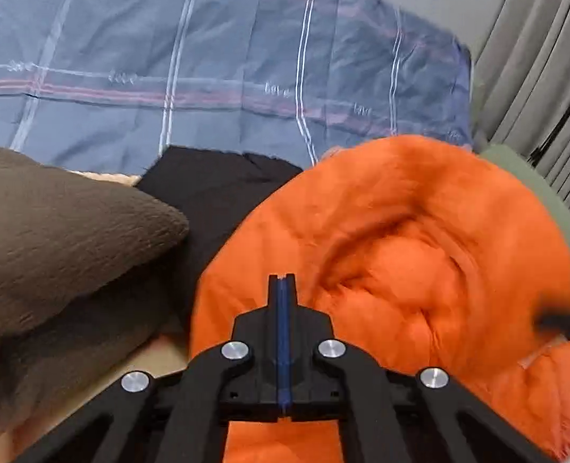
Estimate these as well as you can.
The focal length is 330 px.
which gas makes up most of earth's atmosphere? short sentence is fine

Nitrogen makes up most of Earth's atmosphere.

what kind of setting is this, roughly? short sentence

It looks like an indoor spot with a pile of clothes or other soft fabric items.

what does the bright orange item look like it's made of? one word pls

Fabric

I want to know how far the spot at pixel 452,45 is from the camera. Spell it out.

Thirty-six inches

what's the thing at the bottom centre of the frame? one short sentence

It's a black gripper with silver screws or bolts on it.

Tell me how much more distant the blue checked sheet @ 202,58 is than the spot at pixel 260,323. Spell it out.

Twenty-two inches

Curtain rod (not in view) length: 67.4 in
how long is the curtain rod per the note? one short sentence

The curtain rod is 67.4 in long.

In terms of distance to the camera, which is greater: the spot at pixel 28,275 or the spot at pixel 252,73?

The spot at pixel 252,73

